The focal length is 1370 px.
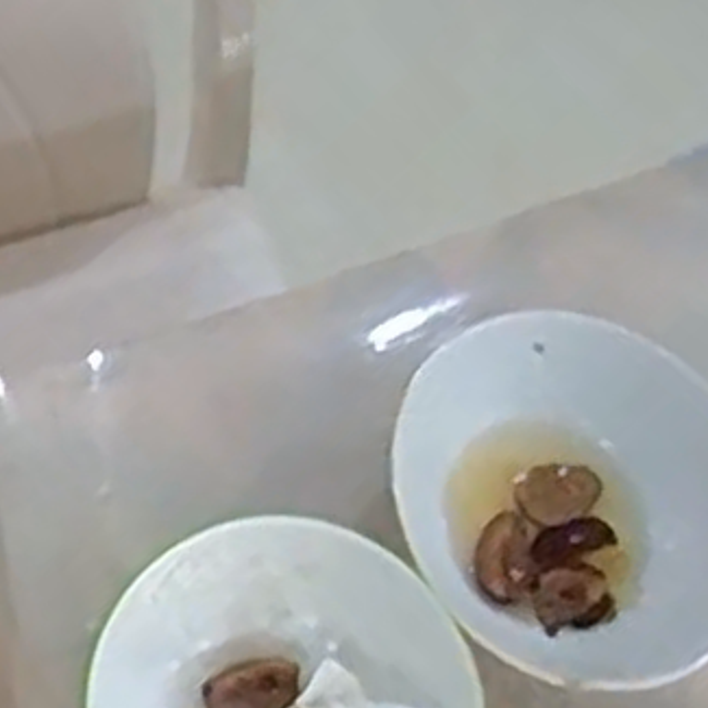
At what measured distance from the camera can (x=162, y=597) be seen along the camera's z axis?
18.35 inches

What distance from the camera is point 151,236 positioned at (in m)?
0.918

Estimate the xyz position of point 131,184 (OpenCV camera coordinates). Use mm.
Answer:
(-150, -115, 915)

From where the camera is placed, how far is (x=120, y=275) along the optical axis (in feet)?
2.995

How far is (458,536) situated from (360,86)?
1.282 meters

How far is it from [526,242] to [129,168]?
366 millimetres

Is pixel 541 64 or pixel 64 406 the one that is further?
pixel 541 64

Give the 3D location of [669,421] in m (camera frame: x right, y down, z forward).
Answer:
(0.114, 0.024, 0.524)

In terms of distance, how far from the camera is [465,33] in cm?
178.1

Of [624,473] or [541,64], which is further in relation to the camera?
[541,64]

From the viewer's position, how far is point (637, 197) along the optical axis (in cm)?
63.9

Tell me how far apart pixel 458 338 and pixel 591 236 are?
0.390ft

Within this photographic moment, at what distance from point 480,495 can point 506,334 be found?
0.062 metres

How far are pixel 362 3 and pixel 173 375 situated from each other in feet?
4.180

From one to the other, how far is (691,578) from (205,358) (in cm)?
20.4

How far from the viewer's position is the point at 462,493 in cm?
53.2

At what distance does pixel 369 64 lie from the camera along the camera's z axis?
1.750m

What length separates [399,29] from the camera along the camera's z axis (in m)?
1.756

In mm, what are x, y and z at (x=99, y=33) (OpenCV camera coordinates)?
(-149, -188, 785)

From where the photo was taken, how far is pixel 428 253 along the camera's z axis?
601 mm

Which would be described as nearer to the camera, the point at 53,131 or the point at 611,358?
the point at 611,358

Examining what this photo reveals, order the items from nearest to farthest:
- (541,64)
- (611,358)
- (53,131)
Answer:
(611,358) < (53,131) < (541,64)

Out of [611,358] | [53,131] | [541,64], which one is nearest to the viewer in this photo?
[611,358]
